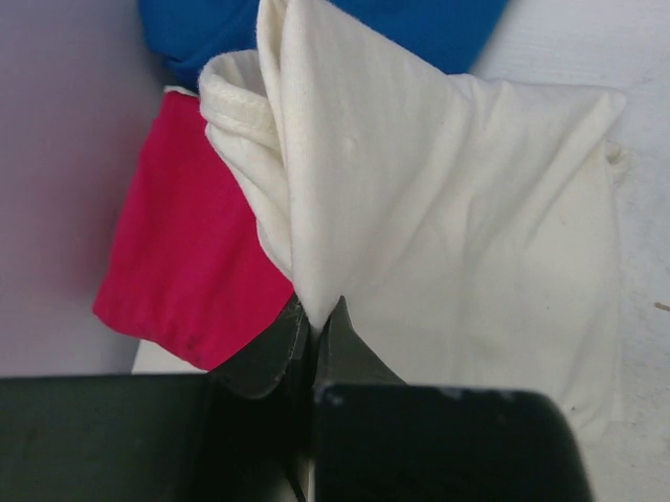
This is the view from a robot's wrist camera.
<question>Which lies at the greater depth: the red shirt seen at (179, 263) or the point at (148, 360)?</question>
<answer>Looks like the point at (148, 360).</answer>
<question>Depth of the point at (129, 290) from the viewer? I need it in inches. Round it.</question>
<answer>Maybe 14 inches.</answer>
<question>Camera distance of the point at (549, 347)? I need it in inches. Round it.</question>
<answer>That's 10 inches.</answer>
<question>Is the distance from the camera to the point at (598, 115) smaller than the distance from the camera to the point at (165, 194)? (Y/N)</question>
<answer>Y</answer>
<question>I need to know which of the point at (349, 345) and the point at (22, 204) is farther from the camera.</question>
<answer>I'd go with the point at (22, 204).</answer>
